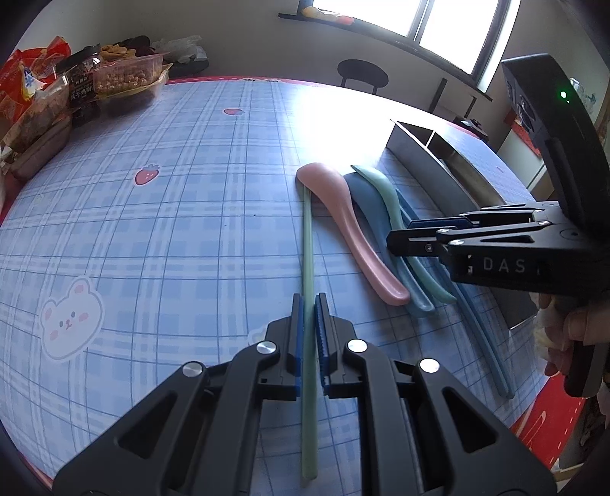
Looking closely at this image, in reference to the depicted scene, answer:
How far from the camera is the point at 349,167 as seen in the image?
230 mm

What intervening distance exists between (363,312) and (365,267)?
3.1 centimetres

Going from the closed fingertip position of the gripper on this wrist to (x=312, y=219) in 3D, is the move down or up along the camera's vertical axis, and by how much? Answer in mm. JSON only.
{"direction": "up", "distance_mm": 54}

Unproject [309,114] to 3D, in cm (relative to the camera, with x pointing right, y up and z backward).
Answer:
(0.7, 18.8, -30.3)

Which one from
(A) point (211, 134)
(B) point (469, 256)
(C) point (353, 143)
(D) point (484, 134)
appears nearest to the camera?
(B) point (469, 256)

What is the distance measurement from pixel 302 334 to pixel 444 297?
0.109m

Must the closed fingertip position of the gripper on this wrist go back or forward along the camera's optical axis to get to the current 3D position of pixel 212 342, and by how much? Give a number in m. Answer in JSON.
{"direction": "back", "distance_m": 0.022}

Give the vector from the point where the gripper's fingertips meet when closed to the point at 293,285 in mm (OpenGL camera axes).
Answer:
(-7, 11, -8)

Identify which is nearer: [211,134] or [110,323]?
[110,323]

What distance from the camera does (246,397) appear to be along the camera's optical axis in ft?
0.179

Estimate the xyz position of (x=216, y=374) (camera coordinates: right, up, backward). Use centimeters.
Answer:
(-3.1, -4.5, -6.9)

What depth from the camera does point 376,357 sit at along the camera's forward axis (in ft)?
0.233

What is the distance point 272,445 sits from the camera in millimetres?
82

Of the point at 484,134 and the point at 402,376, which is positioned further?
the point at 484,134

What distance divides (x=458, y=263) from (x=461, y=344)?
0.269 feet

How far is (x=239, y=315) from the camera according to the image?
12.1 centimetres

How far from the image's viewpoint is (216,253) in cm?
14.1

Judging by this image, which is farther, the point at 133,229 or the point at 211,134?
the point at 211,134

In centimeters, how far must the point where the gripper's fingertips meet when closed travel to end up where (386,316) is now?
5.3

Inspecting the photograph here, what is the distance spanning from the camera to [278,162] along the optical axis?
0.694 ft

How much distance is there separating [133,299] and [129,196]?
0.096m

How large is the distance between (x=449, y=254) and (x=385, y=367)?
0.068 meters

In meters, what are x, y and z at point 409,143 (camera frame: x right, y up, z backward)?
(0.124, 0.121, -0.242)

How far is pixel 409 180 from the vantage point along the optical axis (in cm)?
24.4

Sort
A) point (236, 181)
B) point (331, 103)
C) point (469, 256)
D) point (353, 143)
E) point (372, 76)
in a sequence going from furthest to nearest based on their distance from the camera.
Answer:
point (372, 76) → point (331, 103) → point (353, 143) → point (236, 181) → point (469, 256)

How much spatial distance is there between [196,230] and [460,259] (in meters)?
0.159

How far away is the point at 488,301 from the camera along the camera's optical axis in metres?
0.161
